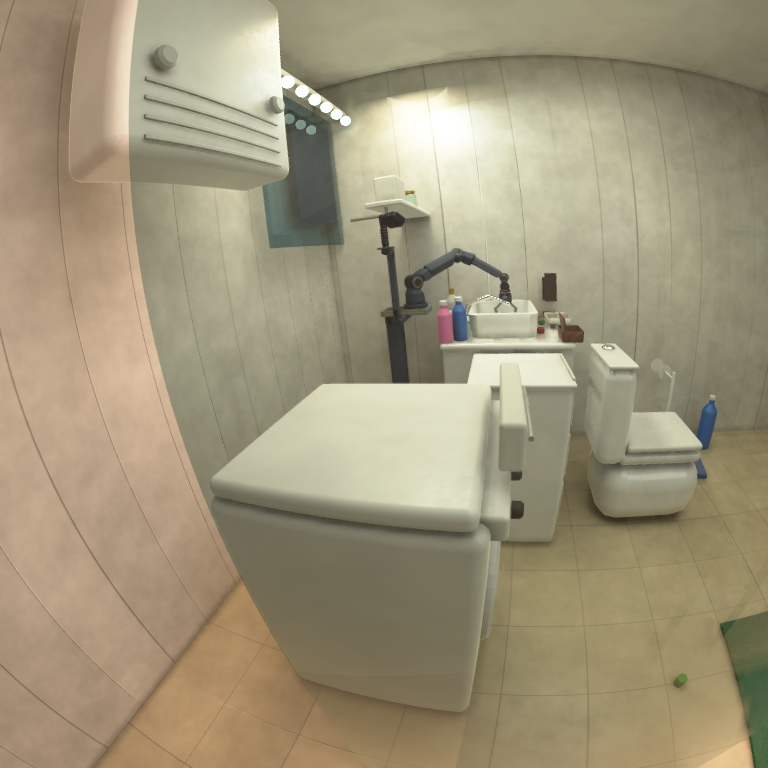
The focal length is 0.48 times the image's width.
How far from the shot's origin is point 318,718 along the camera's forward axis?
2.808ft

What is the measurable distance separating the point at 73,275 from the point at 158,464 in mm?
700

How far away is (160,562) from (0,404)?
2.598 feet

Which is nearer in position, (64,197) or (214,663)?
(64,197)

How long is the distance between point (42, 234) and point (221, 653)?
1.568 metres

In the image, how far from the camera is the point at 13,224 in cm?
56.4

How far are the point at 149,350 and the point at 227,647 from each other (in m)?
1.176

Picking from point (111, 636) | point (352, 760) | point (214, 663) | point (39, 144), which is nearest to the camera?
point (39, 144)

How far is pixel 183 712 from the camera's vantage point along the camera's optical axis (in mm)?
813

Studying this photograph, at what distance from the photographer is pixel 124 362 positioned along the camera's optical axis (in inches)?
39.36

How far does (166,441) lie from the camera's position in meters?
1.172

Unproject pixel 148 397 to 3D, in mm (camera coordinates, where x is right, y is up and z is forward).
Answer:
(-807, -46, 1099)

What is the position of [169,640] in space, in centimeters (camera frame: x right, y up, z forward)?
(-82.9, -99.1, 102.7)

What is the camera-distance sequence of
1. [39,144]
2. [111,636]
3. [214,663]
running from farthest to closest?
[214,663] → [111,636] → [39,144]

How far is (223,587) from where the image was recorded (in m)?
1.380

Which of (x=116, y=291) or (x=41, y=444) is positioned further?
(x=116, y=291)

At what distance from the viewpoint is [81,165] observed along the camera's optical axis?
501 mm

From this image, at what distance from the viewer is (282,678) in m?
1.008

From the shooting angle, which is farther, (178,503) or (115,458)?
(178,503)

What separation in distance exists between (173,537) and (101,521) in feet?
1.100

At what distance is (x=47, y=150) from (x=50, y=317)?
1.662 feet

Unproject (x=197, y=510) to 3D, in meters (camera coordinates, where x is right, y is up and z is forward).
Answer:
(-0.743, -0.504, 1.296)

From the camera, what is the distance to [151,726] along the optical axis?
0.723 meters
